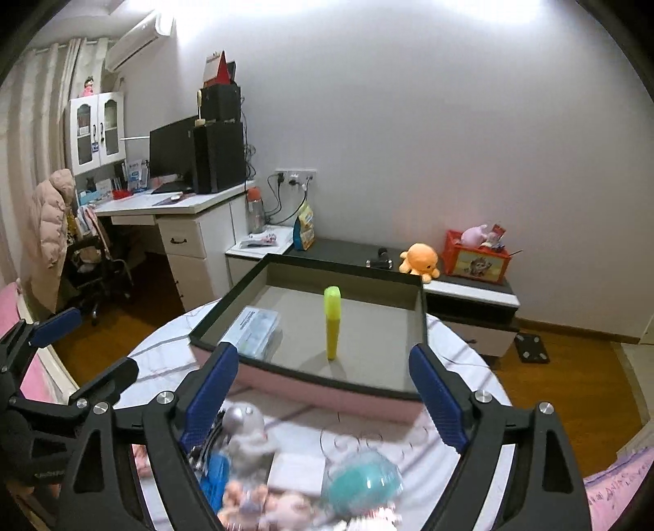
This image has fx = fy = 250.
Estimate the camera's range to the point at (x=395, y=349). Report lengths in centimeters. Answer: approximately 32.7 centimeters
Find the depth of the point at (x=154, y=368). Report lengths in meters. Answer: approximately 0.280 meters
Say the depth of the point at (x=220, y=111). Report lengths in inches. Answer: approximately 37.5 inches
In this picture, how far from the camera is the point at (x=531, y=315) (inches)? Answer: approximately 48.6 inches
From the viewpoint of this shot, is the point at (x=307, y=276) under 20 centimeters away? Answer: no
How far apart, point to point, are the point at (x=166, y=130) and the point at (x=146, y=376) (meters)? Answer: approximately 1.589 meters
